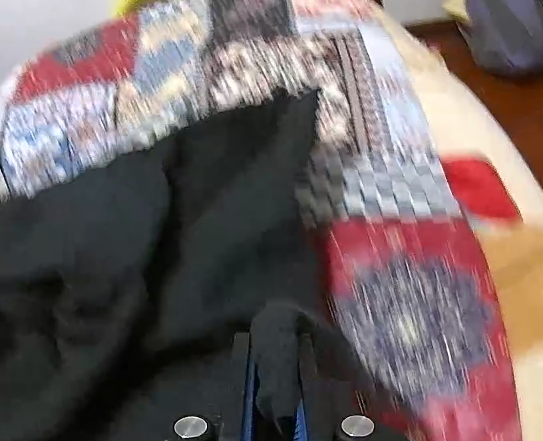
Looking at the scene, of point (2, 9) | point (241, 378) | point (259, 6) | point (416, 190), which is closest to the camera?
point (241, 378)

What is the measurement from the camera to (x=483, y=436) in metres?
0.196

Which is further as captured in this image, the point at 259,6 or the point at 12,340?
the point at 259,6

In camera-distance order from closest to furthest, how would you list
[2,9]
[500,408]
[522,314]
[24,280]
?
[500,408], [522,314], [24,280], [2,9]

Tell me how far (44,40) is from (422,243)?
1627mm

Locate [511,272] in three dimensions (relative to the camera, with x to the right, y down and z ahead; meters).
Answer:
(0.174, 0.035, 0.260)

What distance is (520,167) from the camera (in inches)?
15.61

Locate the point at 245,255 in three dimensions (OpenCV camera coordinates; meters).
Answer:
(-0.018, 0.024, 0.280)

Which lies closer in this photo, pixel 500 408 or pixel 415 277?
pixel 500 408

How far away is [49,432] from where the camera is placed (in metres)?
0.198

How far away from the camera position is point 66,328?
252 millimetres

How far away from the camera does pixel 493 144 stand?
1.344ft

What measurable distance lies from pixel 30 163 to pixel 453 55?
1.338m

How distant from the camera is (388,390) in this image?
9.45 inches

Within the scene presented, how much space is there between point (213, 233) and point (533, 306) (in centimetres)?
23.3

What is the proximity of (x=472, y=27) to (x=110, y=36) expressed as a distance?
107.2 centimetres

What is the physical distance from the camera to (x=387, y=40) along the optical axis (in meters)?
0.511

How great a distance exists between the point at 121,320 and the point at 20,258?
0.394 feet

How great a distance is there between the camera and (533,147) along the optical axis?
36.99 inches

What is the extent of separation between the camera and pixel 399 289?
0.283m

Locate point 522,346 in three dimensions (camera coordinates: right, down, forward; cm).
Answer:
(16.2, 7.8, 22.0)

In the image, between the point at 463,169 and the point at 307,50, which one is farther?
the point at 307,50

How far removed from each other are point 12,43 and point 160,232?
1.594 m
